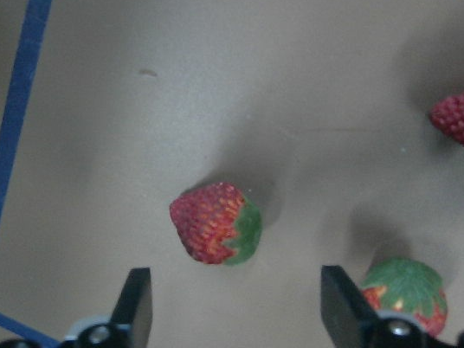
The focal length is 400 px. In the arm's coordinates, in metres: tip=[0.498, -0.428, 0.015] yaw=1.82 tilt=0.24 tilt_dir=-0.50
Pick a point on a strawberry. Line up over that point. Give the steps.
Strawberry: pixel (217, 222)
Going straight down, the gripper lands at: (239, 258)
Gap right in the image ≈ -0.006 m
Gap up in the image ≈ 0.030 m
Image right, in the arm's axes = (cos(yaw), sin(yaw)) = (cos(1.82), sin(1.82)) = (-0.247, 0.969)
Image up, in the arm's axes = (-sin(yaw), cos(yaw)) = (-0.969, -0.247)
Move = gap right * image right + gap up * image up = -0.006 * (-0.247, 0.969) + 0.030 * (-0.969, -0.247) = (-0.028, -0.013) m
New position = tip + move = (0.498, -0.428) + (-0.028, -0.013) = (0.470, -0.441) m
Length of the move = sqrt((-0.028)^2 + (-0.013)^2) = 0.031 m
Lined up before the move (within 0.02 m)? 0.031 >= 0.02, so no
